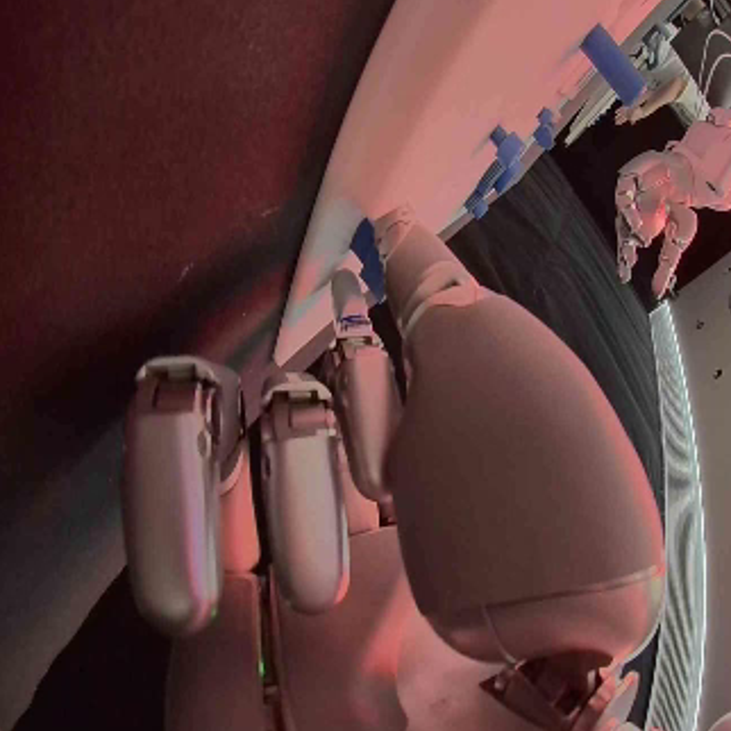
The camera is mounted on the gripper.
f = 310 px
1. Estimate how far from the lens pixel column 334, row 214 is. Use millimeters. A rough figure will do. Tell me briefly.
It's about 101 mm away.
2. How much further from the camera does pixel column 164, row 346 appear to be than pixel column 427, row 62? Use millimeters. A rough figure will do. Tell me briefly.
Roughly 34 mm farther from the camera.
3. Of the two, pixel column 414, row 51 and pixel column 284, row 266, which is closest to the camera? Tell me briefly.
That's pixel column 414, row 51.
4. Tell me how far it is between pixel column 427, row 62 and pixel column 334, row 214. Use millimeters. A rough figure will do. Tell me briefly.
52 mm
